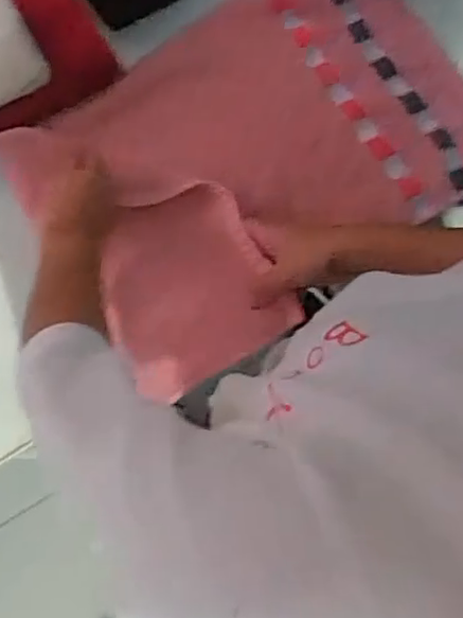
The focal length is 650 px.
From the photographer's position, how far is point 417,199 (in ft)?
2.287

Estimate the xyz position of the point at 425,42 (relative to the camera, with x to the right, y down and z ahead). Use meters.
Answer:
(0.202, -0.283, 0.714)

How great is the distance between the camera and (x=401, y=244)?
536 mm

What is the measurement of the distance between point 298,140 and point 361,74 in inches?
4.31

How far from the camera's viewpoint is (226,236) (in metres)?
0.621

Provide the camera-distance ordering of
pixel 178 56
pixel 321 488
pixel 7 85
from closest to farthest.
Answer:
pixel 321 488 → pixel 7 85 → pixel 178 56

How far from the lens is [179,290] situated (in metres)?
0.614

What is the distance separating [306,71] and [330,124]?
6.5 cm

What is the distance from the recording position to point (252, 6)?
26.65 inches

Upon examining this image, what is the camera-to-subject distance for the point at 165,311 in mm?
612

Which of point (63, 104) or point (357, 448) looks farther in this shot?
point (63, 104)

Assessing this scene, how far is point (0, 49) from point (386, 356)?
0.489 meters

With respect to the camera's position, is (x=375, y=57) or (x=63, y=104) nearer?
(x=63, y=104)

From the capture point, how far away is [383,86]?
2.304ft

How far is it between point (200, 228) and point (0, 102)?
0.226m

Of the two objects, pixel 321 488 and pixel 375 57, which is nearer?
pixel 321 488

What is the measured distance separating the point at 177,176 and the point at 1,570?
1.016 metres

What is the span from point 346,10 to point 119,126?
0.914ft

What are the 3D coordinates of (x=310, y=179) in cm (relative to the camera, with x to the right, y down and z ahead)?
(7.6, -12.9, 65.7)

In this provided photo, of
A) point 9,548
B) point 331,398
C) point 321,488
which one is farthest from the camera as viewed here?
point 9,548

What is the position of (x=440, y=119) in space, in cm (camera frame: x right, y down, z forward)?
(21.2, -19.8, 70.3)

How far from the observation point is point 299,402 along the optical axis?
0.261m

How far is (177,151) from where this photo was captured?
0.636 m
